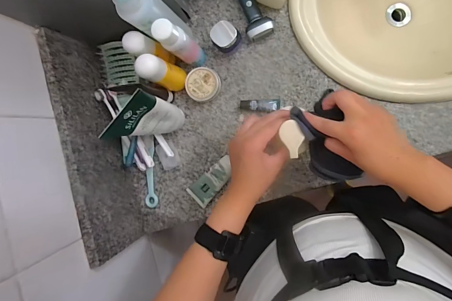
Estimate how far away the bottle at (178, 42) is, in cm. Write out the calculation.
Endpoints: (153, 22), (203, 64)
Actual size ≈ 12.3 cm
Size in pixels = √((203 − 153)² + (64 − 22)²) = 65 px
Focal length ≈ 290 px
Distance from the camera = focal length × actual size / size in pixels = 290 × 12.3 / 65 = 54.9 cm
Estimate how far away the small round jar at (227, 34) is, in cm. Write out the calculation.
Endpoints: (213, 25), (235, 48)
Actual size ≈ 6.4 cm
Size in pixels = √((235 − 213)² + (48 − 25)²) = 32 px
Distance from the camera = focal length × actual size / size in pixels = 290 × 6.4 / 32 = 58.0 cm
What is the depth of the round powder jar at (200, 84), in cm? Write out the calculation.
Endpoints: (184, 84), (221, 84)
Actual size ≈ 7.5 cm
Size in pixels = 221 − 184 = 37 px
Distance from the camera = focal length × actual size / size in pixels = 290 × 7.5 / 37 = 58.8 cm
